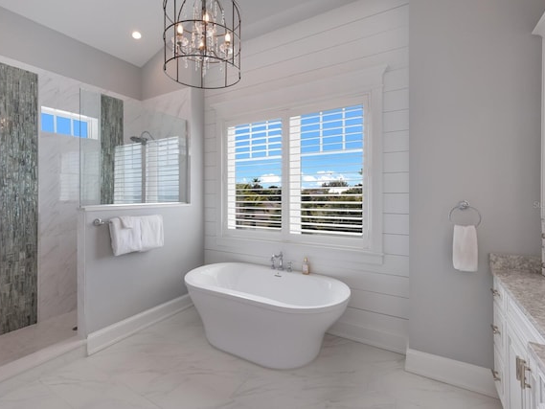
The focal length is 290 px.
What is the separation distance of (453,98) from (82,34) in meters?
3.53

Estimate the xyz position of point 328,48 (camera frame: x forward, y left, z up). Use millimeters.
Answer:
(2640, -492, 1392)

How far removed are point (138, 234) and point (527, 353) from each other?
2.62 metres

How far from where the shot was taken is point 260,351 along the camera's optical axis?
85.8 inches

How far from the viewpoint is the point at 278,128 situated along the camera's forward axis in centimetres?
296

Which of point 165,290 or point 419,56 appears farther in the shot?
point 165,290

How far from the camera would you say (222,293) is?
2202mm

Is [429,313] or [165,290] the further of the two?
[165,290]

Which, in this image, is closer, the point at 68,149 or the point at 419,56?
the point at 419,56

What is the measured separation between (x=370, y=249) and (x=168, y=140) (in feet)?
7.43

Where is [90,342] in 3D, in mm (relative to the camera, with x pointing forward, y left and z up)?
(2304, 1456, -1102)

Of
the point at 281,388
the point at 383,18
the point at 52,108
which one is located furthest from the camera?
the point at 52,108

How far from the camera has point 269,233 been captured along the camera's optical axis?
10.0 feet

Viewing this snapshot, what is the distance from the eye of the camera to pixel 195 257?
343cm

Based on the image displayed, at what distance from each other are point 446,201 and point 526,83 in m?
0.79

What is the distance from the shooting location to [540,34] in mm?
1715

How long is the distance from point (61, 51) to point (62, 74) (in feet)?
0.76

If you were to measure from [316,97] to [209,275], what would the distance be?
193 cm

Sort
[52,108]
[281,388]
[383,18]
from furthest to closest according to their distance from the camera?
[52,108] > [383,18] > [281,388]

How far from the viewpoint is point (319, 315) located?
1.98m

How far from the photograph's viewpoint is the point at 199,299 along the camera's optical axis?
2.36 meters

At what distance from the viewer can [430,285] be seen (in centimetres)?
203

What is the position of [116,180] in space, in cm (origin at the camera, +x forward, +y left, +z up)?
(261, 141, 22)
